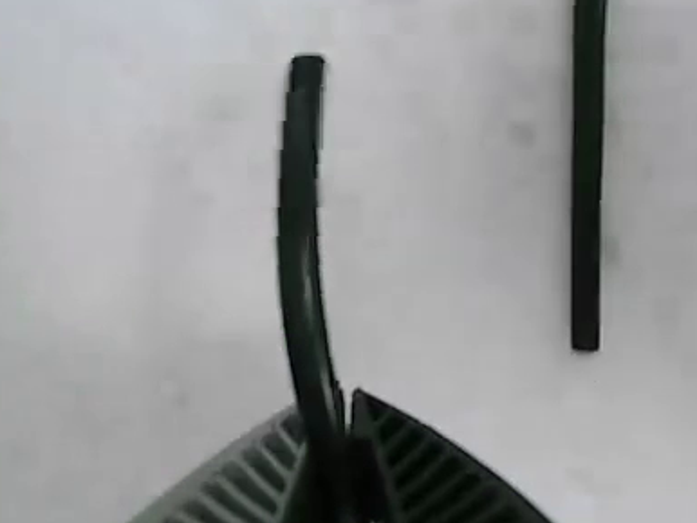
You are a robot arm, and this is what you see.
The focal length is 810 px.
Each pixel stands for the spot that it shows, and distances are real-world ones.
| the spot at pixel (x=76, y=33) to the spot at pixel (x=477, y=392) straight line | 10.0 cm. |
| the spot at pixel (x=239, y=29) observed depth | 14.5 cm. |
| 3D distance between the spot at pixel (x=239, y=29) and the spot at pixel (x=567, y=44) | 5.7 cm. |
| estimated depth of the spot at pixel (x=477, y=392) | 15.8 cm. |
